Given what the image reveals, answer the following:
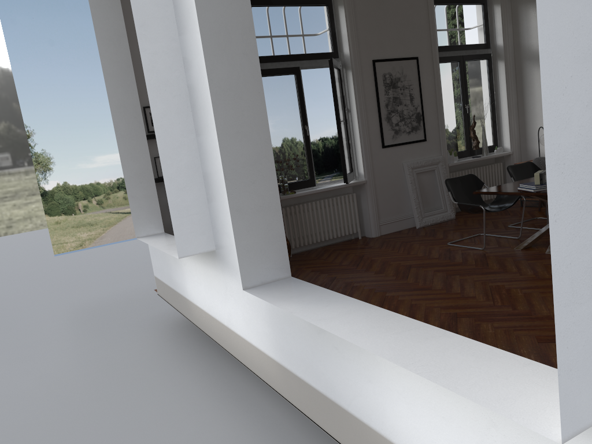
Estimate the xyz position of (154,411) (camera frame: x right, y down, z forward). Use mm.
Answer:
(-1178, 1483, 4253)

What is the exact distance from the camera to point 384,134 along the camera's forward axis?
790cm

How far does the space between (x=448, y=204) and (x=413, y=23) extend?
2.92m

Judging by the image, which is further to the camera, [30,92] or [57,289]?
[57,289]

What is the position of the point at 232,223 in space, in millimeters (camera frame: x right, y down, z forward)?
(-332, -51, 2688)

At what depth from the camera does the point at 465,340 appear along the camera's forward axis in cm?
172

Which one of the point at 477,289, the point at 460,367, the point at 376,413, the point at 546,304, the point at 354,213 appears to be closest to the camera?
the point at 460,367

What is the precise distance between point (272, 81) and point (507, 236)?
151 inches

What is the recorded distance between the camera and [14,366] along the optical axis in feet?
19.0

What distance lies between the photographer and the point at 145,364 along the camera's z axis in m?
5.29

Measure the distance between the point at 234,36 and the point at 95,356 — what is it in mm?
4360

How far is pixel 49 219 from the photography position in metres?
8.85

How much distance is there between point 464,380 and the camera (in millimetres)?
1465

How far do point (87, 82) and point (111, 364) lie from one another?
18.4 feet

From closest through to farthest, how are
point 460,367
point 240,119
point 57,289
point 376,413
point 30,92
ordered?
point 460,367 < point 376,413 < point 240,119 < point 30,92 < point 57,289

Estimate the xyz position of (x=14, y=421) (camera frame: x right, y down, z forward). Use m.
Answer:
(-2.44, 1.63, 4.45)

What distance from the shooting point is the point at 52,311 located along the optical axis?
25.9 feet

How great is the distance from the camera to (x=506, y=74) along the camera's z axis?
29.7ft

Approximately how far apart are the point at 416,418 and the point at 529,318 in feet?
7.74

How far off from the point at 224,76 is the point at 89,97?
7.34 metres

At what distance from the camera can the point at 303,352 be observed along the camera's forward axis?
9.67 feet

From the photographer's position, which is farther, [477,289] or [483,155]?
[483,155]

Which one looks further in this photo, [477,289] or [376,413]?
[477,289]
